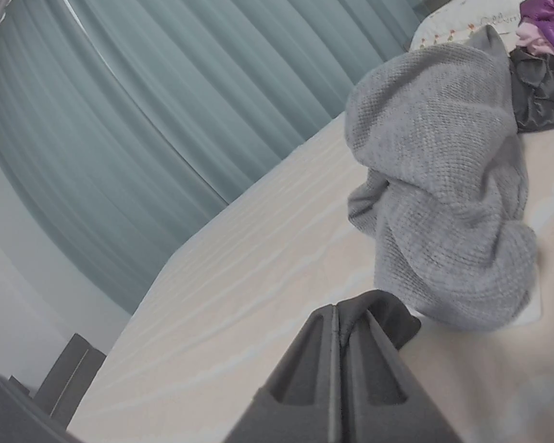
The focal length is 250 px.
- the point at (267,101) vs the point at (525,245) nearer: the point at (525,245)
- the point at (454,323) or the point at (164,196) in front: the point at (454,323)
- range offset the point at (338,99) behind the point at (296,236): 796 millimeters
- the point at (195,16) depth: 1029 millimeters
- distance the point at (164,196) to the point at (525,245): 1700 millimeters
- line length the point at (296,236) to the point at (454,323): 267 millimeters
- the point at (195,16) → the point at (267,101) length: 608 millimeters
